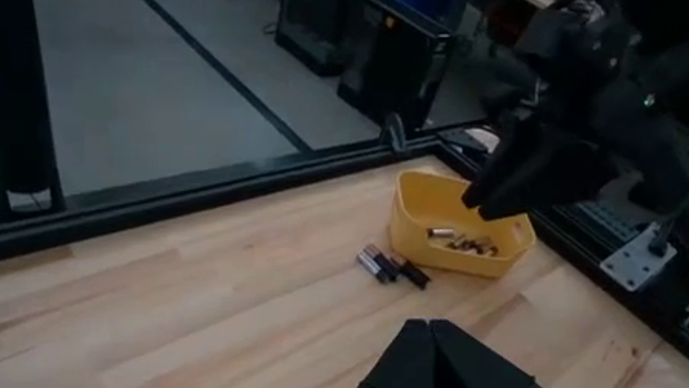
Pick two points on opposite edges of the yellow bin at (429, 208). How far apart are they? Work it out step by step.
Actual size ≈ 16.1 cm
Opposite edges: (392, 213), (535, 239)
Size in the image = √((535 − 392)² + (239 − 213)²) = 145 px
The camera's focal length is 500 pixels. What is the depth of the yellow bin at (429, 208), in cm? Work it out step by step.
Depth = focal length × actual size ÷ size in the image = 500 × 16.1 ÷ 145 = 55.5 cm
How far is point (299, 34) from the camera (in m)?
2.84
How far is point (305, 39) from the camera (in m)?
2.80
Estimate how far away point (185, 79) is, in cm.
233.8
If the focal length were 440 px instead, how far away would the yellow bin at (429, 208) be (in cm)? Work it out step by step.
Depth = focal length × actual size ÷ size in the image = 440 × 16.1 ÷ 145 = 48.9 cm
